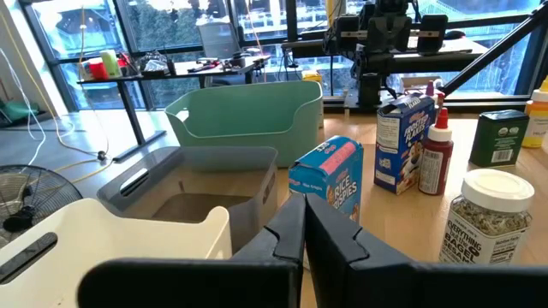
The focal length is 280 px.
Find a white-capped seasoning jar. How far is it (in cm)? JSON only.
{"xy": [490, 217], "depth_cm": 21.0}
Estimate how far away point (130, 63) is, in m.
2.30
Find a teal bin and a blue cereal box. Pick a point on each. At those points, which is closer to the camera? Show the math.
Teal bin: at (261, 115), depth ≈ 60.9 cm
Blue cereal box: at (406, 115), depth ≈ 34.5 cm
Comparison: 34.5 < 60.9
Answer: blue cereal box
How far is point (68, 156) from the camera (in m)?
2.81
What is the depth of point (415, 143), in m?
0.37
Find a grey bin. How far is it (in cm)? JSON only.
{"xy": [185, 180], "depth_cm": 45.2}
